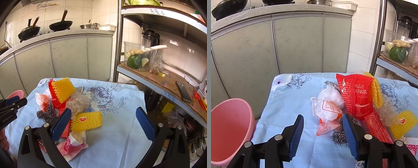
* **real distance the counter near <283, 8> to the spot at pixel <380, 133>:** 72.4 cm
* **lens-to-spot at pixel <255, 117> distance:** 73.4 cm
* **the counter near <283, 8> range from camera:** 51.3 cm
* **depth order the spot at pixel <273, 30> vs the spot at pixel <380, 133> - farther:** The spot at pixel <273, 30>
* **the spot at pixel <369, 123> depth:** 19.2 cm
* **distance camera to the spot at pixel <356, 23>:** 89.8 cm
